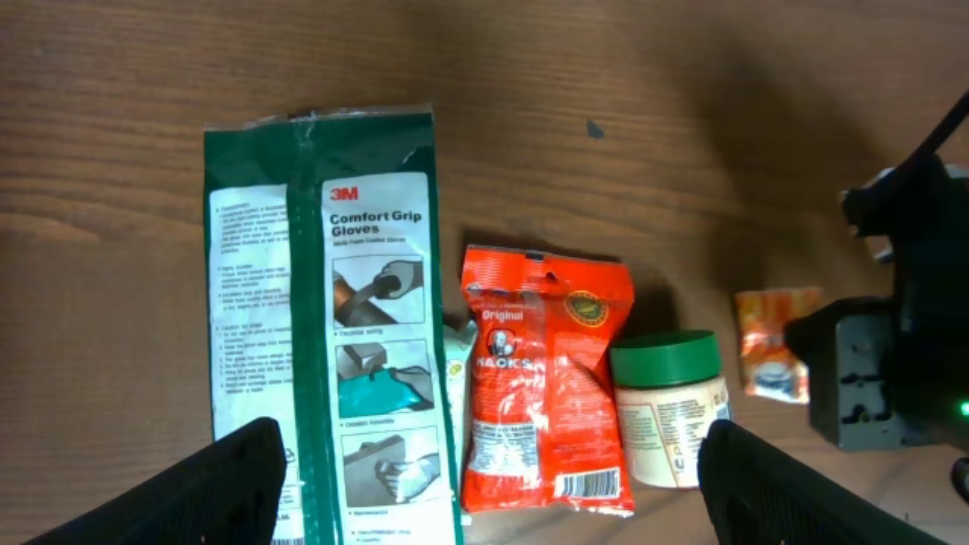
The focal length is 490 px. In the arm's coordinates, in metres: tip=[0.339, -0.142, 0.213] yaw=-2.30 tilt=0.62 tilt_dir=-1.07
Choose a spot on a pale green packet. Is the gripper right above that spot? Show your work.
Pale green packet: pixel (459, 339)
Where the gripper would land: (409, 373)
Gap right in the picture ≈ 0.030 m
Gap up in the picture ≈ 0.019 m
Picture right, in the arm's axes = (cos(yaw), sin(yaw)) = (cos(-2.30), sin(-2.30)) = (-0.666, -0.746)
Picture up, in the arm's axes = (-sin(yaw), cos(yaw)) = (0.746, -0.666)
Move = gap right · picture right + gap up · picture up = 0.030 · (-0.666, -0.746) + 0.019 · (0.746, -0.666) = (-0.006, -0.035) m
New position = tip + move = (0.339, -0.142) + (-0.006, -0.035) = (0.333, -0.177) m
Distance to move = √((-0.006)² + (-0.035)²) = 0.036 m
Lined up (within 0.02 m)? 0.036 ≥ 0.02, so no
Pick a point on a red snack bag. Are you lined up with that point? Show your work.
Red snack bag: pixel (550, 302)
Where the gripper would land: (409, 373)
Gap right in the picture ≈ 0.085 m
Gap up in the picture ≈ 0.043 m
Picture right, in the arm's axes = (cos(yaw), sin(yaw)) = (cos(-2.30), sin(-2.30)) = (-0.666, -0.746)
Picture up, in the arm's axes = (-sin(yaw), cos(yaw)) = (0.746, -0.666)
Move = gap right · picture right + gap up · picture up = 0.085 · (-0.666, -0.746) + 0.043 · (0.746, -0.666) = (-0.025, -0.092) m
New position = tip + move = (0.339, -0.142) + (-0.025, -0.092) = (0.314, -0.234) m
Distance to move = √((-0.025)² + (-0.092)²) = 0.095 m
Lined up (within 0.02 m)? 0.095 ≥ 0.02, so no
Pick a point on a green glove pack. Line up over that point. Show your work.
Green glove pack: pixel (321, 182)
Where the gripper would land: (409, 373)
Gap right in the picture ≈ -0.052 m
Gap up in the picture ≈ 0.106 m
Picture right, in the arm's axes = (cos(yaw), sin(yaw)) = (cos(-2.30), sin(-2.30)) = (-0.666, -0.746)
Picture up, in the arm's axes = (-sin(yaw), cos(yaw)) = (0.746, -0.666)
Move = gap right · picture right + gap up · picture up = -0.052 · (-0.666, -0.746) + 0.106 · (0.746, -0.666) = (0.114, -0.032) m
New position = tip + move = (0.339, -0.142) + (0.114, -0.032) = (0.453, -0.174) m
Distance to move = √(0.114² + (-0.032)²) = 0.118 m
Lined up before the move (within 0.02 m)? 0.118 ≥ 0.02, so no
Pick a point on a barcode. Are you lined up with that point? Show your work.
Barcode: pixel (597, 483)
Where the gripper would land: (409, 373)
Gap right in the picture ≈ 0.117 m
Gap up in the picture ≈ -0.067 m
Picture right, in the arm's axes = (cos(yaw), sin(yaw)) = (cos(-2.30), sin(-2.30)) = (-0.666, -0.746)
Picture up, in the arm's axes = (-sin(yaw), cos(yaw)) = (0.746, -0.666)
Move = gap right · picture right + gap up · picture up = 0.117 · (-0.666, -0.746) + (-0.067) · (0.746, -0.666) = (-0.128, -0.043) m
New position = tip + move = (0.339, -0.142) + (-0.128, -0.043) = (0.211, -0.185) m
Distance to move = √((-0.128)² + (-0.043)²) = 0.135 m
Lined up (within 0.02 m)? 0.135 ≥ 0.02, so no
